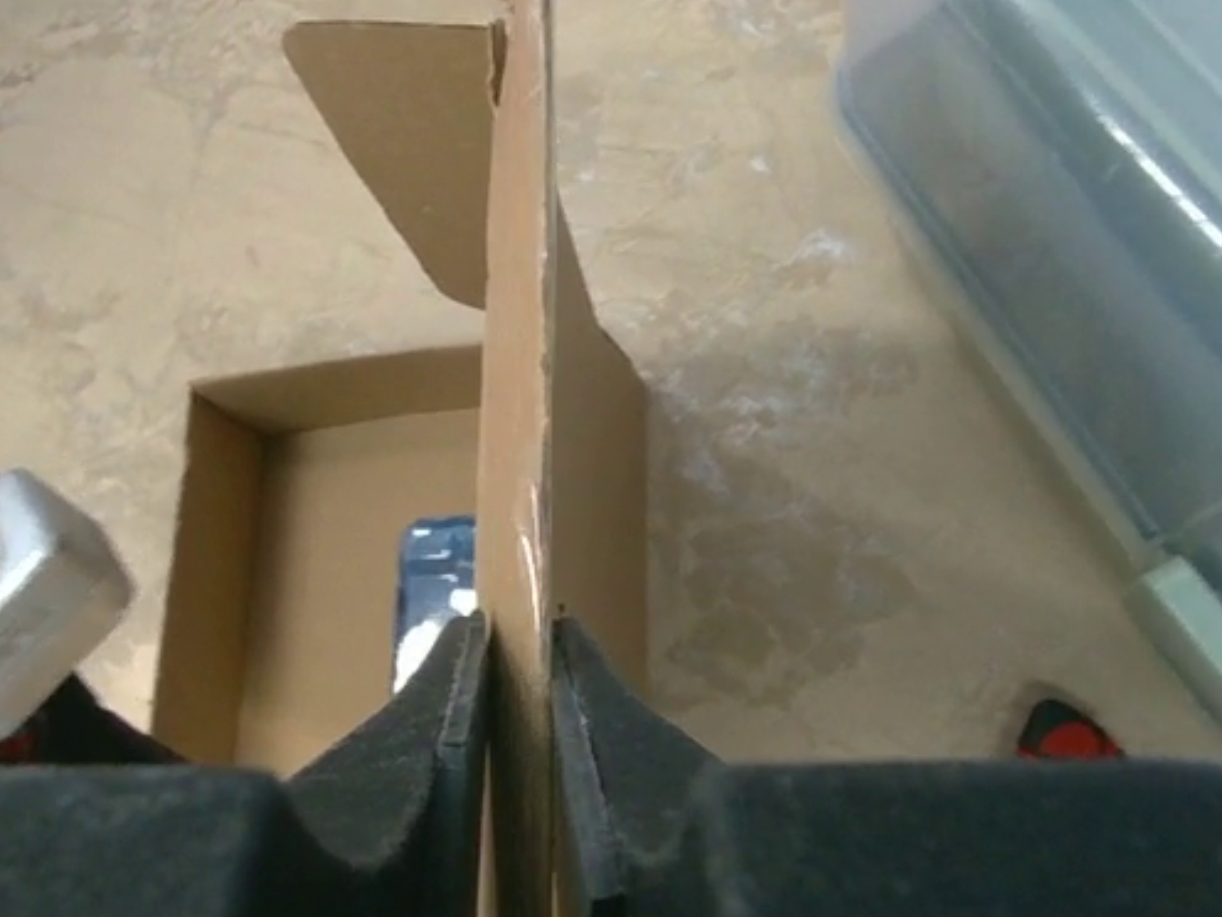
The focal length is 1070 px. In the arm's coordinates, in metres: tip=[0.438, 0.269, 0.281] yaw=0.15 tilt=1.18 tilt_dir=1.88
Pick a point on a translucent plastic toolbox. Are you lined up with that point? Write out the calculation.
Translucent plastic toolbox: pixel (1198, 77)
Spot straight below the gripper: (794, 711)
Gap right in the picture ≈ 0.108 m
Gap up in the picture ≈ 0.092 m
Picture right, in the arm's axes = (cos(yaw), sin(yaw)) = (cos(0.15), sin(0.15)) = (0.989, 0.149)
Picture up, in the arm's axes = (-sin(yaw), cos(yaw)) = (-0.149, 0.989)
Move = gap right × picture right + gap up × picture up = 0.108 × (0.989, 0.149) + 0.092 × (-0.149, 0.989) = (0.093, 0.107) m
Goal = tip + move = (0.438, 0.269) + (0.093, 0.107) = (0.531, 0.376) m
Length of the move = √(0.093² + 0.107²) = 0.142 m
Lined up (within 0.02 m)? 0.142 ≥ 0.02, so no
